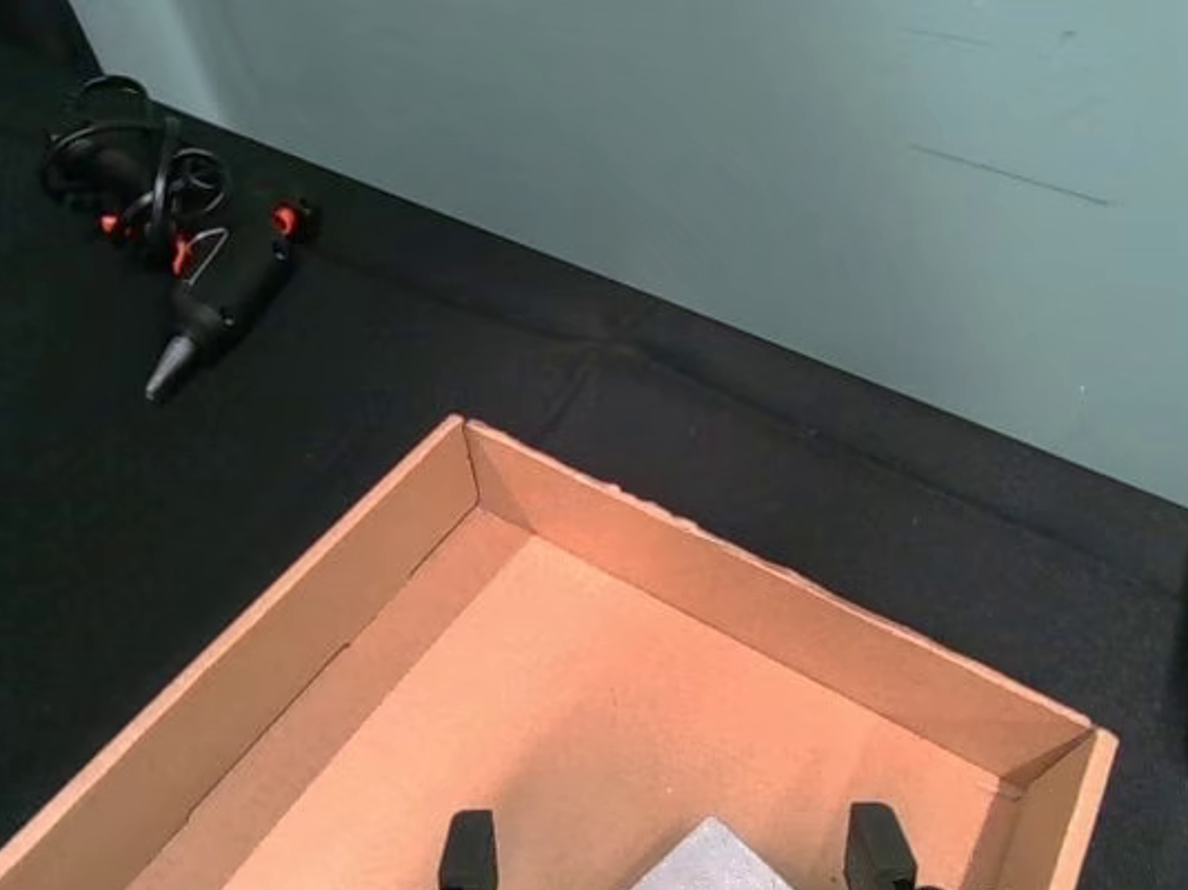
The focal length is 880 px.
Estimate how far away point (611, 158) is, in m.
0.673
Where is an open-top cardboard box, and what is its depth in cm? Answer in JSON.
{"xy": [507, 638], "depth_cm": 26.6}
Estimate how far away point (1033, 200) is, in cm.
52.0
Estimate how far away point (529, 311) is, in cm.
35.9
